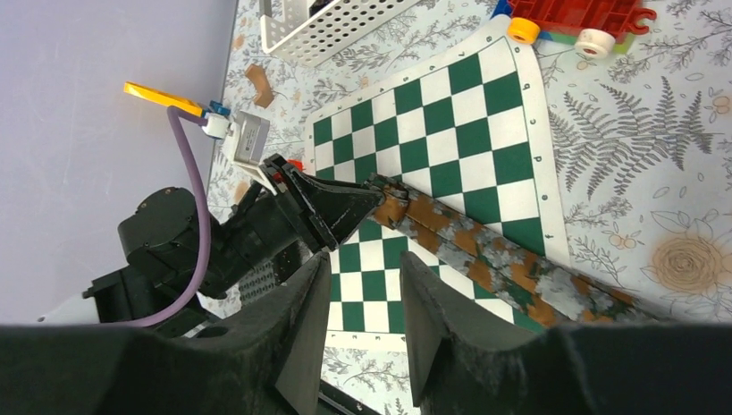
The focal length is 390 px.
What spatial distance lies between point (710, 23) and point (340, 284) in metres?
0.442

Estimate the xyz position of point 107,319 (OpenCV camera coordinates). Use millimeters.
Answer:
(-228, 99, 337)

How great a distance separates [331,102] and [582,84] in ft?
1.070

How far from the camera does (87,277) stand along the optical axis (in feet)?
2.287

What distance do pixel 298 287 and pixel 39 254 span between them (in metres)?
0.756

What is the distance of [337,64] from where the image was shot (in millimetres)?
559

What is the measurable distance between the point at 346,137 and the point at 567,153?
0.280m

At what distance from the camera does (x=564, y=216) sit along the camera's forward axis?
13.63 inches

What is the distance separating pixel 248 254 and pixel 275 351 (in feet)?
1.074

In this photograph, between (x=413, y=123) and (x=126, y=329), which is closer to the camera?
(x=126, y=329)

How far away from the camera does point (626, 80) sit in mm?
327

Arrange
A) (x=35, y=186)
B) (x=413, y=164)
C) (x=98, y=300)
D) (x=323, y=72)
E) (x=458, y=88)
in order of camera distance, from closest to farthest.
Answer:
(x=98, y=300)
(x=458, y=88)
(x=413, y=164)
(x=323, y=72)
(x=35, y=186)

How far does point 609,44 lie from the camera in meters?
0.300

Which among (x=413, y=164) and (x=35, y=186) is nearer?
(x=413, y=164)

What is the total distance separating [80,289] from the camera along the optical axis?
2.265ft

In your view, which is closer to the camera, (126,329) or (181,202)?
(126,329)

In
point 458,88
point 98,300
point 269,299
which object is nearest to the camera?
point 269,299

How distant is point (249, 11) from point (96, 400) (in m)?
0.825

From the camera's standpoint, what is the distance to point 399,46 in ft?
1.606

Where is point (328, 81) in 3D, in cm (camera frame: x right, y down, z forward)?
(-5.5, -18.4, 56.7)

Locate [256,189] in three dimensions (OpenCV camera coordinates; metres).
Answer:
(-0.109, -0.018, 0.389)

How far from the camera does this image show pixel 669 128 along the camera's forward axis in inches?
11.97

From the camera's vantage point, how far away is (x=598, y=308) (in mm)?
308
